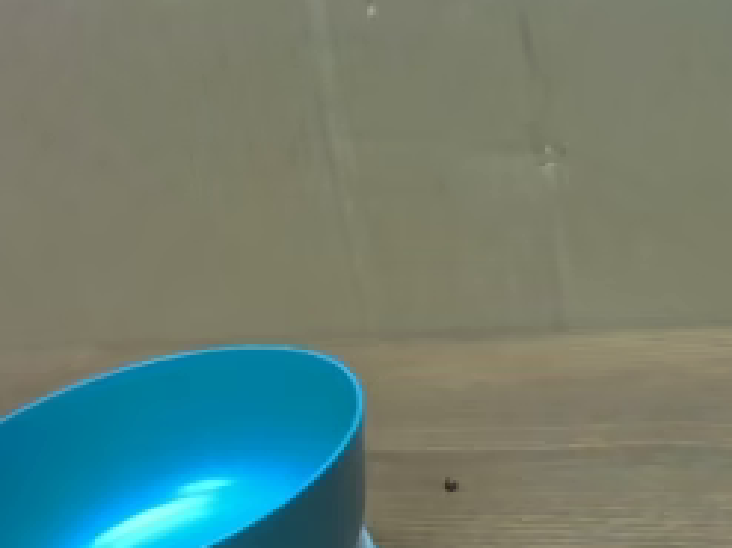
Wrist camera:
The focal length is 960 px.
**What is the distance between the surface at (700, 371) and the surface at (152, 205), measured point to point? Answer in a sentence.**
I'd say 410 millimetres.

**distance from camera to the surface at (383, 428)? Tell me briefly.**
Approximately 561 millimetres.

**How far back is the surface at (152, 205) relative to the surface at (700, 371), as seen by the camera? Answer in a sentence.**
It's 199 millimetres farther away.

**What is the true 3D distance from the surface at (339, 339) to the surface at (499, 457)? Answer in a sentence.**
My estimate is 234 millimetres.

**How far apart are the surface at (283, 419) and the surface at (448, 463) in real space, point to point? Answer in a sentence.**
The distance is about 122 millimetres.

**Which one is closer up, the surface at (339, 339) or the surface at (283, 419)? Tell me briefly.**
Closer: the surface at (283, 419)

